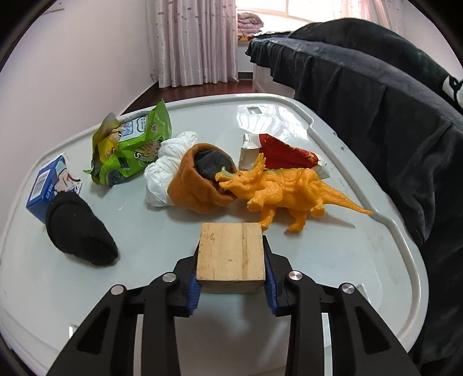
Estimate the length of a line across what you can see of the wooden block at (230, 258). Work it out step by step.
Physical span ≈ 3.4 cm
Opposite edges: (197, 258), (263, 258)
Apparent span = 263 − 197 = 66 px
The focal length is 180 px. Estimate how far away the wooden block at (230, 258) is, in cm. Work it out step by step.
Depth = focal length × physical span ÷ apparent span = 180 × 3.4 ÷ 66 = 9.3 cm
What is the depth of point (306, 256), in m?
0.12
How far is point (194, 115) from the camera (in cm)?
25.8
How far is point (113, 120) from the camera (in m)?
0.14
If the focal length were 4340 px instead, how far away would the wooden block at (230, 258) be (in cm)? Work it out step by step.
Depth = focal length × physical span ÷ apparent span = 4340 × 3.4 ÷ 66 = 223.6 cm
